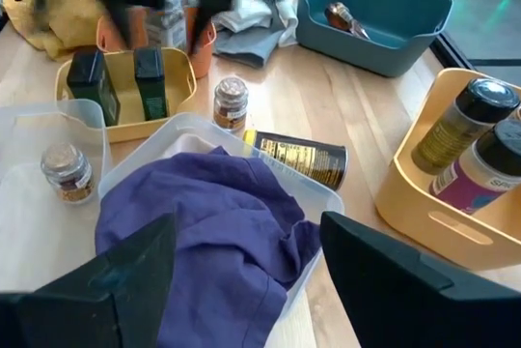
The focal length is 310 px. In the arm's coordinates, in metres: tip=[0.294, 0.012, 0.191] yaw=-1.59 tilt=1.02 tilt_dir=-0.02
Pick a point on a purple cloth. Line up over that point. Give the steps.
Purple cloth: pixel (201, 222)
Spot straight below the gripper: (230, 315)
Gap right in the picture ~ -0.021 m
Gap up in the picture ~ 0.062 m
Picture right, in the arm's axes = (cos(yaw), sin(yaw)) = (cos(-1.59), sin(-1.59)) = (-0.019, -1.000)
Picture up, in the arm's axes = (-sin(yaw), cos(yaw)) = (1.000, -0.019)
Move = gap right * picture right + gap up * picture up = -0.021 * (-0.019, -1.000) + 0.062 * (1.000, -0.019) = (0.062, 0.020) m
Goal = tip + move = (0.294, 0.012) + (0.062, 0.020) = (0.356, 0.032) m
Length of the move = sqrt(0.062**2 + 0.020**2) = 0.065 m
Lined up before moving (within 0.02 m)? 0.065 >= 0.02, so no
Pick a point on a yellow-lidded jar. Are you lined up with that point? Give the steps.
Yellow-lidded jar: pixel (296, 156)
Spot straight below the gripper: (230, 315)
Gap right in the picture ~ 0.072 m
Gap up in the picture ~ 0.158 m
Picture right, in the arm's axes = (cos(yaw), sin(yaw)) = (cos(-1.59), sin(-1.59)) = (-0.019, -1.000)
Picture up, in the arm's axes = (-sin(yaw), cos(yaw)) = (1.000, -0.019)
Move = gap right * picture right + gap up * picture up = 0.072 * (-0.019, -1.000) + 0.158 * (1.000, -0.019) = (0.157, -0.075) m
Goal = tip + move = (0.294, 0.012) + (0.157, -0.075) = (0.451, -0.063) m
Length of the move = sqrt(0.157**2 + (-0.075)**2) = 0.174 m
Lined up (within 0.02 m)? 0.174 >= 0.02, so no
